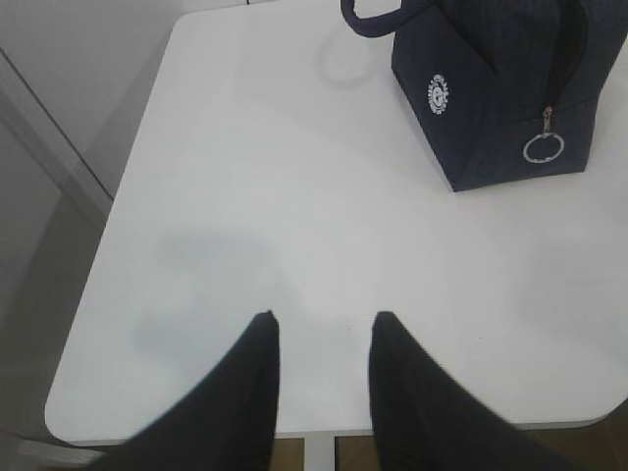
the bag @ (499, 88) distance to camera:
34.8 centimeters
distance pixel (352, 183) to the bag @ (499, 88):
16.5 centimeters
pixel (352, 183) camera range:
47.0 centimeters
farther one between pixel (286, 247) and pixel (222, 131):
pixel (222, 131)
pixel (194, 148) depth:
53.9 centimeters
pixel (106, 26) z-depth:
72.7 centimeters
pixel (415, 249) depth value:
41.2 centimeters
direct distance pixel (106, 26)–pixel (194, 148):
33.2 centimeters
